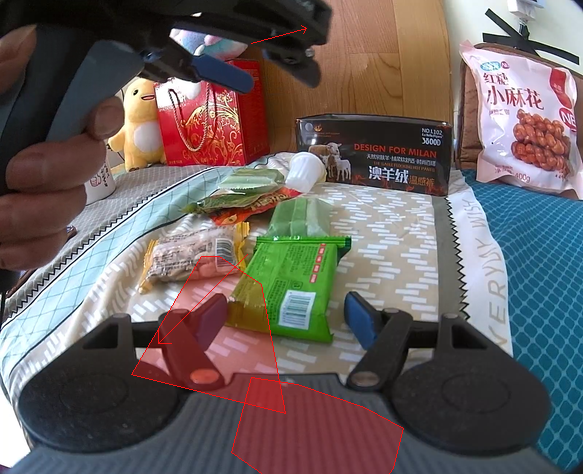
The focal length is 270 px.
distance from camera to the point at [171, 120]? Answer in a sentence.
Its depth is about 48.2 cm.
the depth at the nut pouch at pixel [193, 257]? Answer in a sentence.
It's 19.6 cm away.
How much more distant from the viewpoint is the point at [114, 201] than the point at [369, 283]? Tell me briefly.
Close to 20.4 cm.
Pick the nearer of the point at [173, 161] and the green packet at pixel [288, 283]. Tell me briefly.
The green packet at pixel [288, 283], I think.
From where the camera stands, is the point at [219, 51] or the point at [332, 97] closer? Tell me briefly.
Should be the point at [219, 51].
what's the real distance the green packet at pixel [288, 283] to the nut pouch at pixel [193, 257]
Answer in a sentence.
I'd say 9.0 cm.
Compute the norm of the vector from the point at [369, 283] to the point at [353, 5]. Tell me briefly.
About 45.4 cm.
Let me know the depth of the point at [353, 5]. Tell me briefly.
About 32.8 cm from the camera.
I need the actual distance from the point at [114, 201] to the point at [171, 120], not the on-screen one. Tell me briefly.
Just about 21.0 cm.
